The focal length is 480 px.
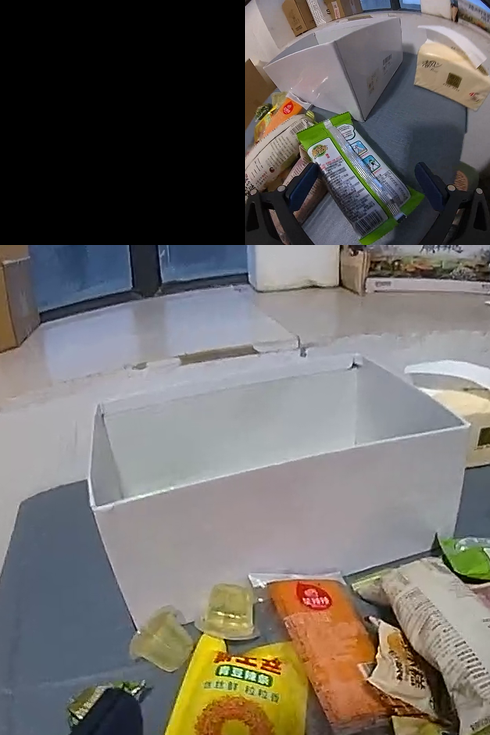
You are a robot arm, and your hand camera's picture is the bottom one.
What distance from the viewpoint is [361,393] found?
0.51 metres

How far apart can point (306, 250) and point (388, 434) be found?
0.53m

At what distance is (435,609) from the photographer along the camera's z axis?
0.869 ft

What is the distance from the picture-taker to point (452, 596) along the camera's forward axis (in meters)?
0.27

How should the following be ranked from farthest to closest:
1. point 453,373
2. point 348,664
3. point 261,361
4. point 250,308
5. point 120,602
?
point 250,308, point 261,361, point 453,373, point 120,602, point 348,664

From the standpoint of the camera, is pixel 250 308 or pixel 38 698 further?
pixel 250 308

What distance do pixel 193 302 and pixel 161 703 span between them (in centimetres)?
73.1

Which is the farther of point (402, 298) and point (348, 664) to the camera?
point (402, 298)

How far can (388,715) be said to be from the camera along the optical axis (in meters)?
0.25

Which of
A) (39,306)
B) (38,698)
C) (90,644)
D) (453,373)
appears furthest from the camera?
(39,306)

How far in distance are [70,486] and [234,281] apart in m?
0.64

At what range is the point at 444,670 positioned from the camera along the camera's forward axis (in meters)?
0.23

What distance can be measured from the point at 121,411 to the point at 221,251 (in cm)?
70.5

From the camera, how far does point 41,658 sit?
344 mm

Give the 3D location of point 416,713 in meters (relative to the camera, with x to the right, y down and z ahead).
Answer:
(0.097, 0.131, 0.247)

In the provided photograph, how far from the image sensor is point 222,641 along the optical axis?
1.035 ft

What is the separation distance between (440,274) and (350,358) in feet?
1.63

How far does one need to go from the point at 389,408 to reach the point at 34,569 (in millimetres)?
386

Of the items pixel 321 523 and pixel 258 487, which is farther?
pixel 321 523

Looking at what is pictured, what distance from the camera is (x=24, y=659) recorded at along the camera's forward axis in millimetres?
345

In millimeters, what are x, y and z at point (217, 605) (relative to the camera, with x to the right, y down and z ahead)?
(-20, 80, 330)

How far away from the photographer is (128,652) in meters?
0.34

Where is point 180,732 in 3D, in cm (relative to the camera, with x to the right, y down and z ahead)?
(-4.3, 13.9, 25.6)
